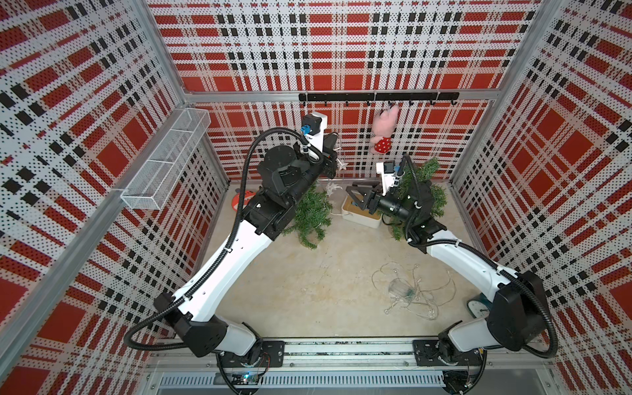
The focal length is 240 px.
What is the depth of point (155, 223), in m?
0.785
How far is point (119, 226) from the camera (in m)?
0.652
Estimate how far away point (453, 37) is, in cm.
78.5
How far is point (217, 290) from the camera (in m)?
0.412
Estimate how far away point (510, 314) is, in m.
0.420
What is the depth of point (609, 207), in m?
0.578
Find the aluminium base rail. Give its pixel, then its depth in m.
(308, 364), 0.743 m
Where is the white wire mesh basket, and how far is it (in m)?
(150, 188), 0.696 m
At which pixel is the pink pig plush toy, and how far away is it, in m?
(384, 121), 0.929 m
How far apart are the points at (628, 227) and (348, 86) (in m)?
0.862
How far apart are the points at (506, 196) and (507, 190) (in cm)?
2.4
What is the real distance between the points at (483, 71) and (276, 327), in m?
1.154
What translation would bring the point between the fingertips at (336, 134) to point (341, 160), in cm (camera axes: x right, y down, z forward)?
1.5, 5.2, 6.1
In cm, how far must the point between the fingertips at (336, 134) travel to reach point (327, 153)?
9.7
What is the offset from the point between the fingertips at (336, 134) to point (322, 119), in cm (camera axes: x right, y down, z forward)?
-3.1, 0.5, -11.6
